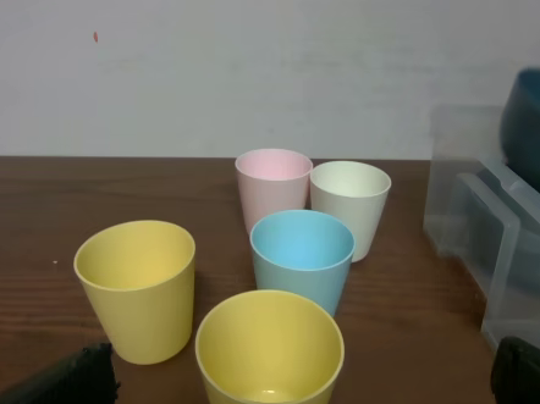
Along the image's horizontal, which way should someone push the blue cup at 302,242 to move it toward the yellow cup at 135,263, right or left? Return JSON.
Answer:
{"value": "left"}
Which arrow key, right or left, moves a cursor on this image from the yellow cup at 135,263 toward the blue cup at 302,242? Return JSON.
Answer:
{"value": "right"}
